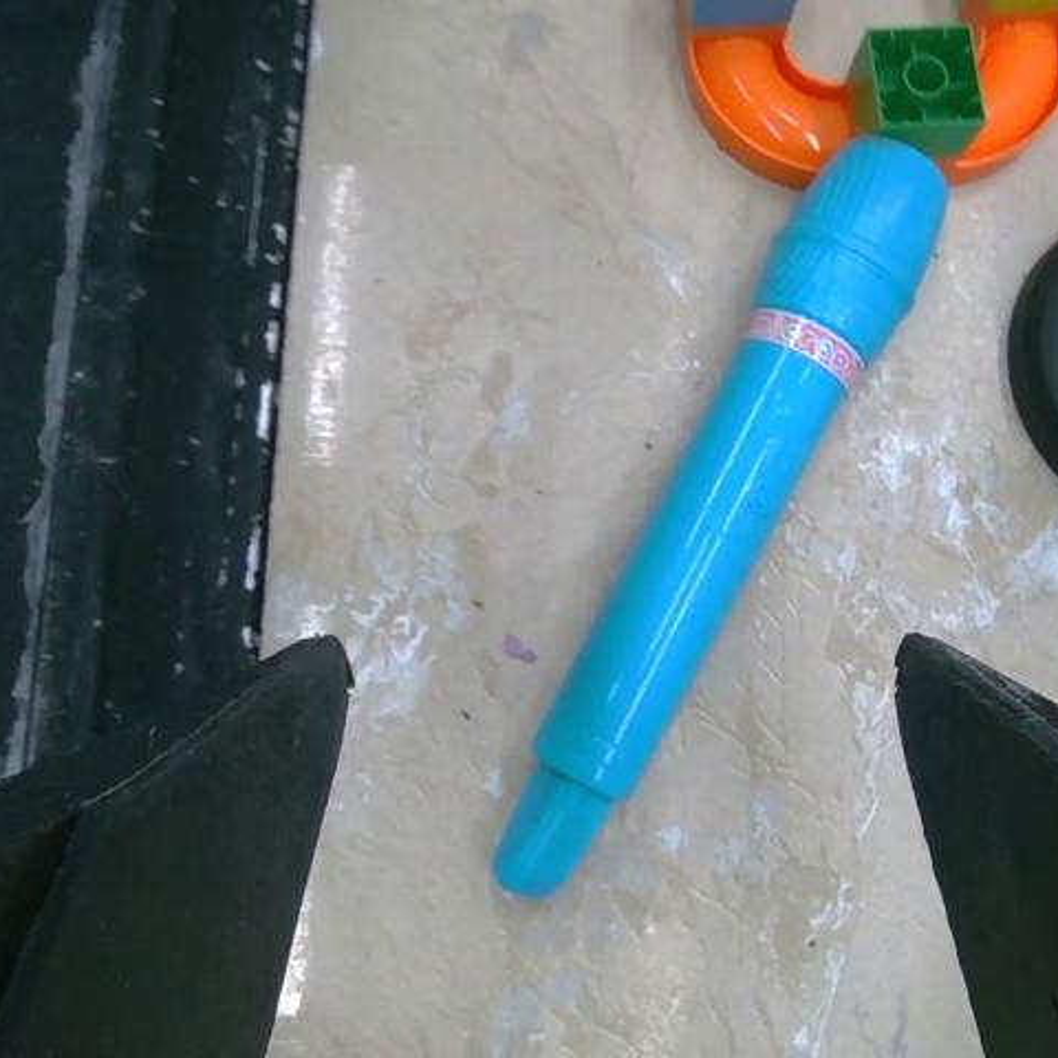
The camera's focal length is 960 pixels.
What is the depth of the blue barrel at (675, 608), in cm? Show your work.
Physical span ~ 23.2 cm
Edges: (532, 895), (907, 146)
Span in the image = sqrt((907 - 532)**2 + (895 - 146)**2) = 838 px
Distance from the camera = focal length * physical span / span in the image = 960 * 23.2 / 838 = 26.6 cm
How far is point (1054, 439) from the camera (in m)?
0.293
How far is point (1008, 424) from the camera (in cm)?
30.2
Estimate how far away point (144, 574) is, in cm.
28.1
